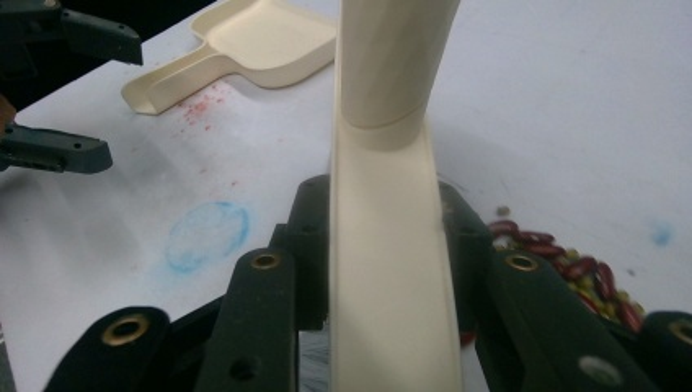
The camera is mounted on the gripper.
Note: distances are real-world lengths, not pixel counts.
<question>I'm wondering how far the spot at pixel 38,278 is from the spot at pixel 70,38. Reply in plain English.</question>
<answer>Straight line: 5.5 inches.</answer>
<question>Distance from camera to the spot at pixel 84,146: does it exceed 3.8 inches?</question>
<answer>Yes</answer>
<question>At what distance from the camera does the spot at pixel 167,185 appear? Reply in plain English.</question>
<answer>9.0 inches from the camera.</answer>
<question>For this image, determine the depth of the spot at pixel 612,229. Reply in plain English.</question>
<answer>Somewhere near 5.8 inches.</answer>
